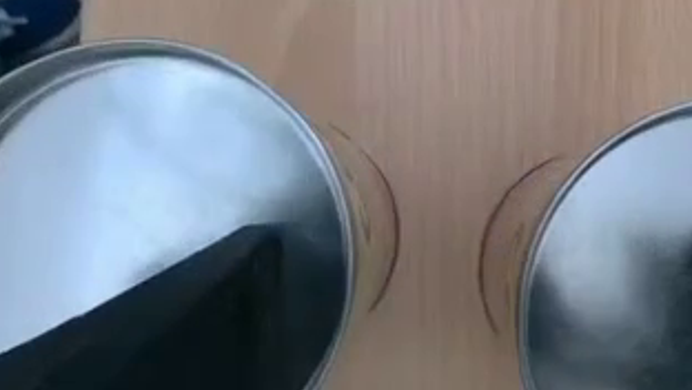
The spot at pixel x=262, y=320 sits 10.3 cm from the camera.
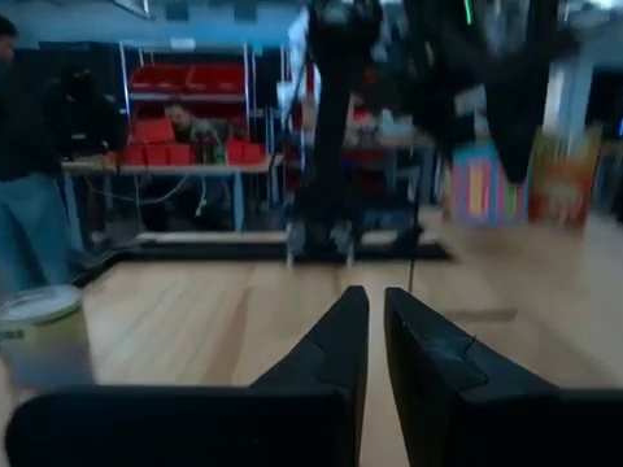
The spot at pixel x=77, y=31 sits 451.2 cm from the camera.
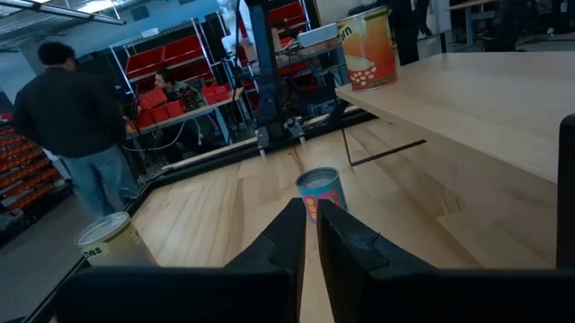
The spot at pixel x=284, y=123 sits 76.6 cm from the camera.
